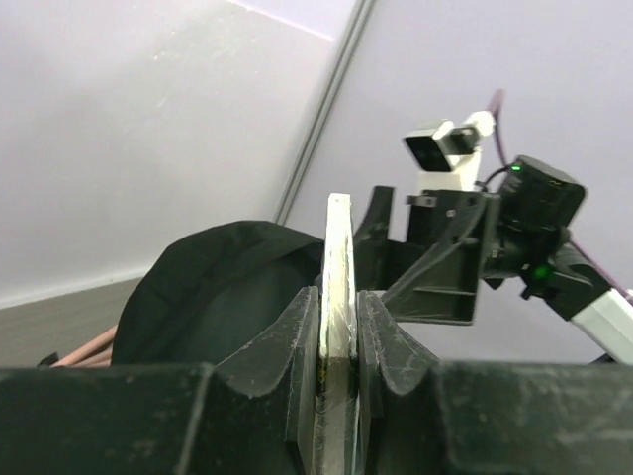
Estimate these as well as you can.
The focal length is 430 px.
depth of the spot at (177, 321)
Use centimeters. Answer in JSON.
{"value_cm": 44.7}
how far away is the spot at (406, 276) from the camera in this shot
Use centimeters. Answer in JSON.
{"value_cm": 30.7}
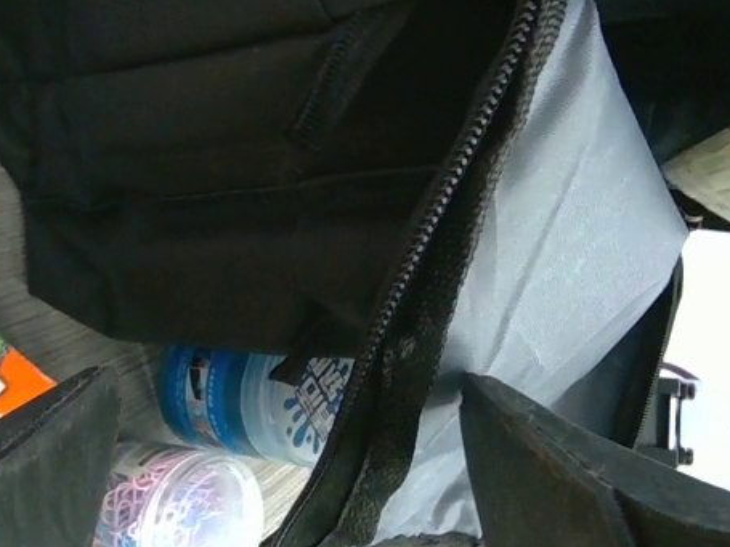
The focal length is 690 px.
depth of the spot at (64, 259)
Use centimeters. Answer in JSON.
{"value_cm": 24.6}
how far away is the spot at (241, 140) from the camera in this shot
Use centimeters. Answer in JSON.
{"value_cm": 17.2}
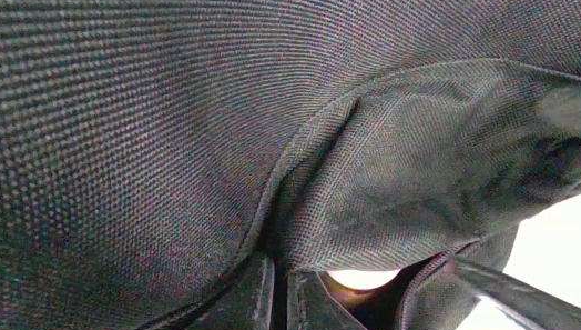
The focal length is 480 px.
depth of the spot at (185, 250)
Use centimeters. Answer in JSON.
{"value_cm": 10.4}
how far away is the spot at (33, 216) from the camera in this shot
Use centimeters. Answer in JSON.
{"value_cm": 7.3}
